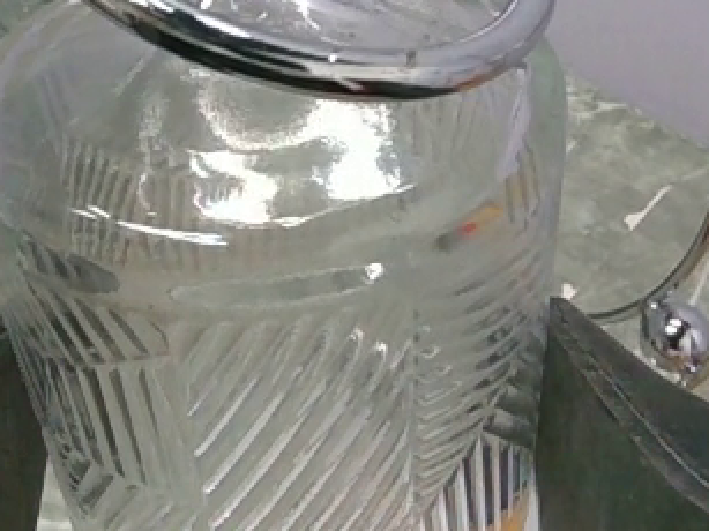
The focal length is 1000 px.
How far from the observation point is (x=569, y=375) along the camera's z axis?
117 mm

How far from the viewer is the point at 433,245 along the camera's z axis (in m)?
0.101

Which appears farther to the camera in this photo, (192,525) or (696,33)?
(696,33)

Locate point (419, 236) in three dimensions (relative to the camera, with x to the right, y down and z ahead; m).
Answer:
(0.006, -0.003, 0.100)

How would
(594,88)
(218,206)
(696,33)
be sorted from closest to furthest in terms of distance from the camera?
(218,206), (696,33), (594,88)

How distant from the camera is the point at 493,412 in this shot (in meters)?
0.118

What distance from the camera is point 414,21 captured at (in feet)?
0.335

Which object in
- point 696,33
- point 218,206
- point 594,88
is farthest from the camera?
point 594,88

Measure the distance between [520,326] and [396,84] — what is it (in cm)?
3.5

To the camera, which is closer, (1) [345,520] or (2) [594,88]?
(1) [345,520]

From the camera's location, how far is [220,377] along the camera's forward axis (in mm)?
104

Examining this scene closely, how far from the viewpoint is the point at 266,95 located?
0.324 ft

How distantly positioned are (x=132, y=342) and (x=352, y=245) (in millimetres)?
25

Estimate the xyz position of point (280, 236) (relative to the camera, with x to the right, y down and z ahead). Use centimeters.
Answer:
(-0.7, -0.3, 9.7)

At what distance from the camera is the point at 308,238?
0.097m

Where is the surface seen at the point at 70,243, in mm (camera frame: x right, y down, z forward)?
(-28, -2, 100)

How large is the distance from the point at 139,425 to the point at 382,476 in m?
0.027

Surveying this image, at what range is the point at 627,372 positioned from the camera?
4.35 inches

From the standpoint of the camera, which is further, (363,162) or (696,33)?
(696,33)

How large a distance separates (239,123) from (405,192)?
1.8 cm

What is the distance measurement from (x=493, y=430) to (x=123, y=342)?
0.044 m

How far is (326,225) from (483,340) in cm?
2.5

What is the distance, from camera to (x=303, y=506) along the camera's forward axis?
113 mm
